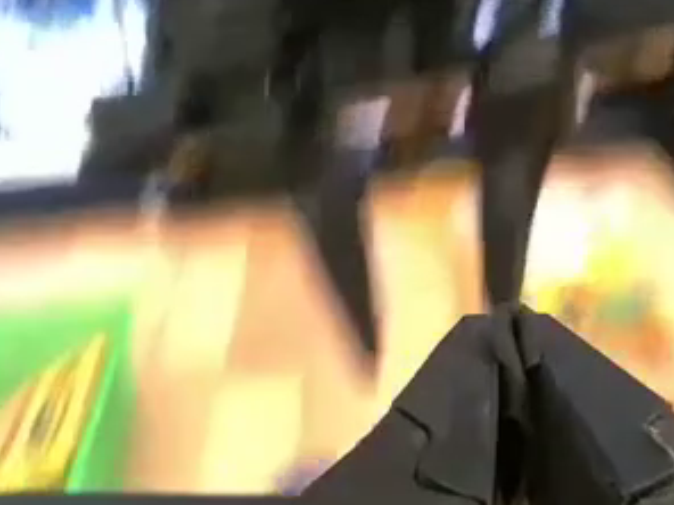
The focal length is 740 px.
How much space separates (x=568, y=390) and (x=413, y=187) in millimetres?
534

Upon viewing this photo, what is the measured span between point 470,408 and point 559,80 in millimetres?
137

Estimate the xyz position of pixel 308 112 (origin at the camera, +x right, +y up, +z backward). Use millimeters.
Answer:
(-8, 42, -223)

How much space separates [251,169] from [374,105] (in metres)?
0.041

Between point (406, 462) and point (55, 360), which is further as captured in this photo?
point (55, 360)

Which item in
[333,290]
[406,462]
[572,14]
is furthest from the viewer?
[333,290]

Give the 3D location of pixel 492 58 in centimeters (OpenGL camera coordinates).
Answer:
(4.4, 5.5, -20.4)

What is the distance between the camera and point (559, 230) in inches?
20.52

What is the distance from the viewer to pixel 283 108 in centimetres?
21.8

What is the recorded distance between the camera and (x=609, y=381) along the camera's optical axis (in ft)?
0.260

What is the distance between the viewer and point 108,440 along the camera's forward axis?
37.0cm

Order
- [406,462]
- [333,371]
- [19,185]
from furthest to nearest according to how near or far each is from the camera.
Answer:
1. [19,185]
2. [333,371]
3. [406,462]

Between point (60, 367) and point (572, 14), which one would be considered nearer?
point (572, 14)

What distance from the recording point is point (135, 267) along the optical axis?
1.844 ft

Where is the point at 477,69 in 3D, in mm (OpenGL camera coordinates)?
(40, 53, -206)

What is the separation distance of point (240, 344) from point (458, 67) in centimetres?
29.7

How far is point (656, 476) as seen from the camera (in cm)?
5.9

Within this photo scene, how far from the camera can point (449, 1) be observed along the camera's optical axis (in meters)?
0.203

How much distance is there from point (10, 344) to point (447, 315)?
0.252 m

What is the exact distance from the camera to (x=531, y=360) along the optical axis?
8.9 centimetres

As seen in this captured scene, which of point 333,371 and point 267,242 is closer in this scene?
point 333,371

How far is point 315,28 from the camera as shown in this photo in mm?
209

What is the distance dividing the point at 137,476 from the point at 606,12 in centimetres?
32.1
